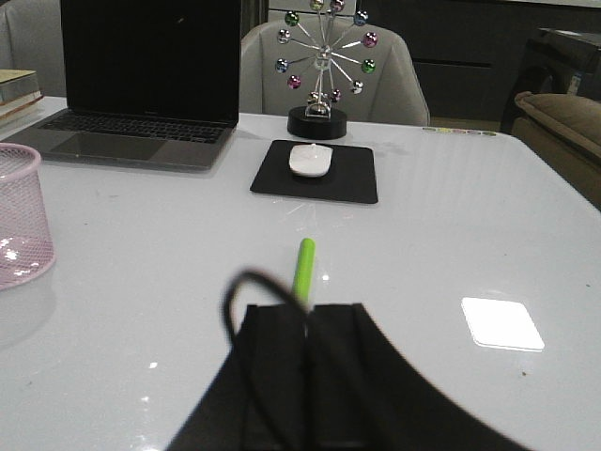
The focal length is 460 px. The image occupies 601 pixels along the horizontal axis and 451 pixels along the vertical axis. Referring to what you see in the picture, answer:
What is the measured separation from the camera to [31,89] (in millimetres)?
786

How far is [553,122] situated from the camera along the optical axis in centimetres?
139.8

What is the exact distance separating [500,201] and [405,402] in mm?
585

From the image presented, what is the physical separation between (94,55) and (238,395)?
2.728ft

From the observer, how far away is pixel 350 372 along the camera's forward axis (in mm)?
90

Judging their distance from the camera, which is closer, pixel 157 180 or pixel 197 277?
pixel 197 277

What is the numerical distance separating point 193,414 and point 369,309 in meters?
0.332

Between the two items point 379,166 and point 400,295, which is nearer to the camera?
point 400,295

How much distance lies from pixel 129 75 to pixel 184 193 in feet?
1.103

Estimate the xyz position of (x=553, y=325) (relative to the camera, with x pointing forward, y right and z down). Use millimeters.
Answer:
(391, 215, 93)

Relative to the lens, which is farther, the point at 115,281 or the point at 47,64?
the point at 47,64

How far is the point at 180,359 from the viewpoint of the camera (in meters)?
0.332

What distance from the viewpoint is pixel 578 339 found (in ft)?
1.240

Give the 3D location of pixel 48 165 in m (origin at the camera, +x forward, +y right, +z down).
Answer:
(0.616, -0.329, -0.065)

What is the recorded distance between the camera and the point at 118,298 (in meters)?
0.388

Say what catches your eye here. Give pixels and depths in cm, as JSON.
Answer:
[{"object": "green pen", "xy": [302, 271], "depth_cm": 41.8}]

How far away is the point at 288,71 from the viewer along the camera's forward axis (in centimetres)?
102.0

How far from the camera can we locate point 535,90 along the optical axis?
1.900 m
